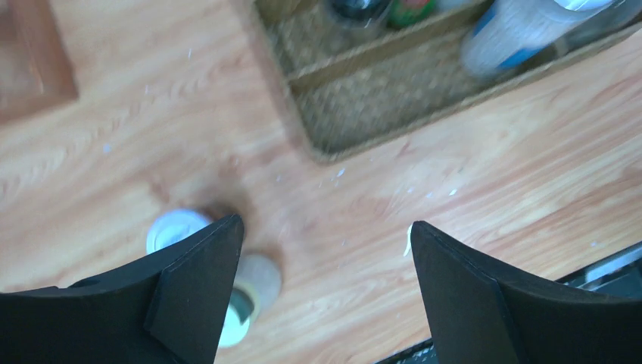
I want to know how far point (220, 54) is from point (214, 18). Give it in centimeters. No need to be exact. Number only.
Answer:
4
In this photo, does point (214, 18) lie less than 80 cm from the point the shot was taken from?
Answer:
Yes.
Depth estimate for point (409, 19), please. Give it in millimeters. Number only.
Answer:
322
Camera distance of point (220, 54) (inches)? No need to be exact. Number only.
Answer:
15
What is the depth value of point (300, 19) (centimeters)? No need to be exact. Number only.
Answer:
36
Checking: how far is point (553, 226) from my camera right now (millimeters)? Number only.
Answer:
358
